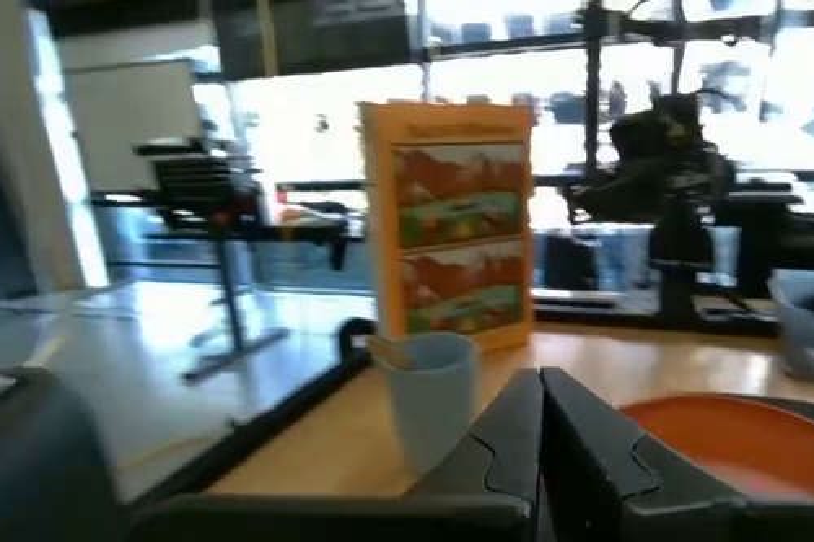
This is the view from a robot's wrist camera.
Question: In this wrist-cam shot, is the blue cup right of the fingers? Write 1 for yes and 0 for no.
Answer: 0

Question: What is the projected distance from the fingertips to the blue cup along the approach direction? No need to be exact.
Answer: Roughly 25 cm.

